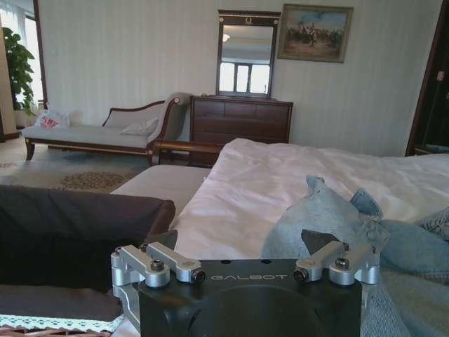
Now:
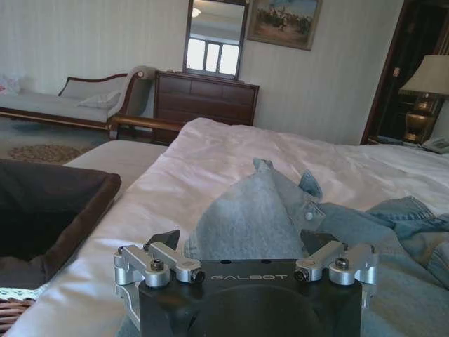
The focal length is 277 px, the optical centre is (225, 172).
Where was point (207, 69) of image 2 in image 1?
[238, 90]
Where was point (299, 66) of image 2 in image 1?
[333, 79]
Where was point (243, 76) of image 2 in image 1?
[276, 94]
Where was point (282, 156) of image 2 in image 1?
[329, 174]
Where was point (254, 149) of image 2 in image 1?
[297, 167]
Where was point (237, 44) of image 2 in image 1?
[268, 63]
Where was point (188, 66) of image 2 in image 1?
[220, 89]
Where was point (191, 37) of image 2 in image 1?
[222, 61]
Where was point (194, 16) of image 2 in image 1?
[224, 41]
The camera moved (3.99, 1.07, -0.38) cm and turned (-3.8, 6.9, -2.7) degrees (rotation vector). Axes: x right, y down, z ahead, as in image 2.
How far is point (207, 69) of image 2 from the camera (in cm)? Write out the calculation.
In image 1: (238, 90)
Lens distortion: small
Without the rotation = (238, 90) rotated by (3.8, -6.9, 2.7) degrees = (209, 69)
Shift in x = 209 - 207 = 2 px, too small to triangulate
Depth ≈ 346.5 cm
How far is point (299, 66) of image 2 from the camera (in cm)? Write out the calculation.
In image 1: (333, 79)
Lens distortion: small
Without the rotation = (333, 79) rotated by (3.8, -6.9, 2.7) degrees = (303, 67)
Shift in x = 303 - 299 = 4 px, too small to triangulate
Depth ≈ 349.9 cm
